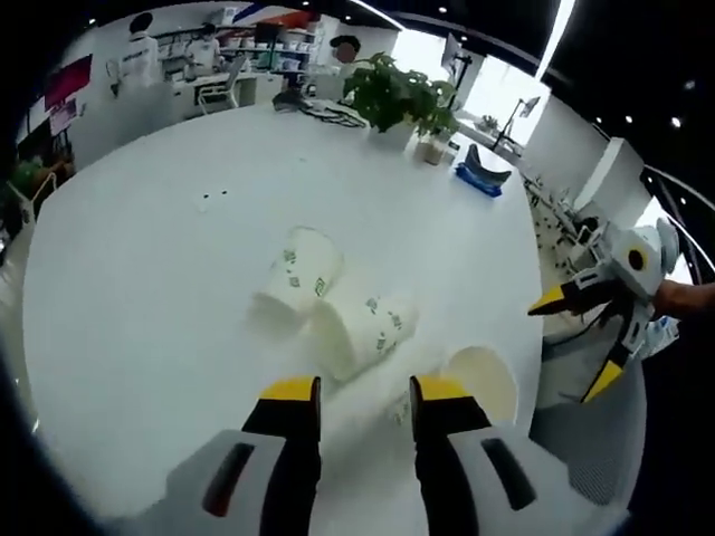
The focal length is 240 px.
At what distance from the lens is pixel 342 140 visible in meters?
0.628

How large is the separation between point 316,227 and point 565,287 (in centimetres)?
34.6

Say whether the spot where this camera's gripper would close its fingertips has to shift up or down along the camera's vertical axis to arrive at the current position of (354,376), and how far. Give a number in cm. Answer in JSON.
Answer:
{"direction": "down", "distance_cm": 5.9}

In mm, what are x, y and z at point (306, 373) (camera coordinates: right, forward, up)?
(-55, 207, -103)

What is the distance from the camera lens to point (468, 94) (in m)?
3.492

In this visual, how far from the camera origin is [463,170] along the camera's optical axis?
68.6cm

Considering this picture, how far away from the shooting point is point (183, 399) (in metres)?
0.146

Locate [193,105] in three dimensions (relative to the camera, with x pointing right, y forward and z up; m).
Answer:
(-1.761, 1.528, 1.669)

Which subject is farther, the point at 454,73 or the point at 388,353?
the point at 454,73

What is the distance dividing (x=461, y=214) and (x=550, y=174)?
15.620ft

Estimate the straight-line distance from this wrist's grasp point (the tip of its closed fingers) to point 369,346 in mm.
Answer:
60

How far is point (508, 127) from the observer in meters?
2.096

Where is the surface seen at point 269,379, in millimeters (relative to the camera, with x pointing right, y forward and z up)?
(-88, 191, -105)

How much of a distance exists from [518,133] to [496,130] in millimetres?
956

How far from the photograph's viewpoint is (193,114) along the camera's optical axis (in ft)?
5.187

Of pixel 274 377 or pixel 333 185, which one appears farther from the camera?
pixel 333 185

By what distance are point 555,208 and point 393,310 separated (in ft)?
13.515

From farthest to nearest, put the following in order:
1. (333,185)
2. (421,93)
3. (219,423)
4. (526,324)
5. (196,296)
(421,93) → (333,185) → (526,324) → (196,296) → (219,423)

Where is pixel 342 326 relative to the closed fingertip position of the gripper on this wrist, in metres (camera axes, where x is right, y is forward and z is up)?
(-0.014, 0.052, 0.005)

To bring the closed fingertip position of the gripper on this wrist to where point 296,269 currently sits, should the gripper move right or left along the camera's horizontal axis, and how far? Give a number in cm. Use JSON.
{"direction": "left", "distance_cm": 5.9}

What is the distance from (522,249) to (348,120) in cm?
77.1

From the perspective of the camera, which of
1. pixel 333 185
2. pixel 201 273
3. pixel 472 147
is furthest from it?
pixel 472 147

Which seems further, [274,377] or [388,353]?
[388,353]

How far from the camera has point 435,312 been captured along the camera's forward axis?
0.300 meters

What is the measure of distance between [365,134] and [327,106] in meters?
0.378

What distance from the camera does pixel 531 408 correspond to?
0.754 feet

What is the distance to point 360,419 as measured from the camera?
19.0cm
